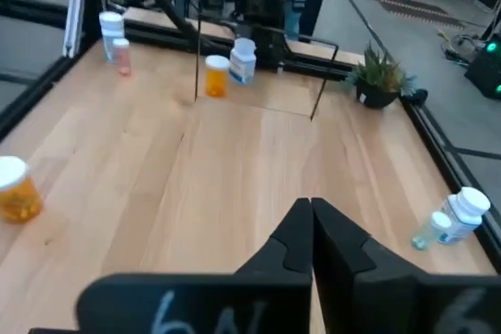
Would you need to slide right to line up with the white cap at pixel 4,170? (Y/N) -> N.
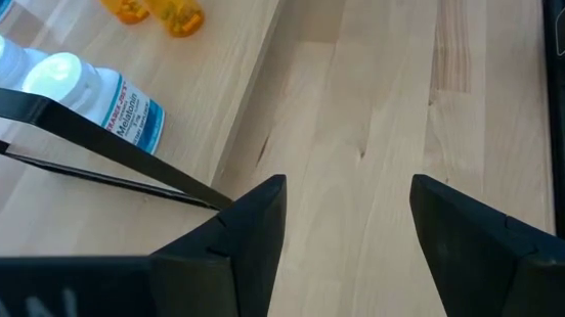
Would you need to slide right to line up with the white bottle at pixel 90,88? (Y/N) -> N.
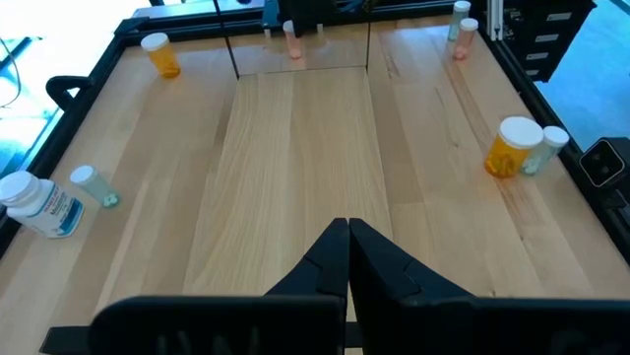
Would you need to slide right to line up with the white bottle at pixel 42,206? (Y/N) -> N.
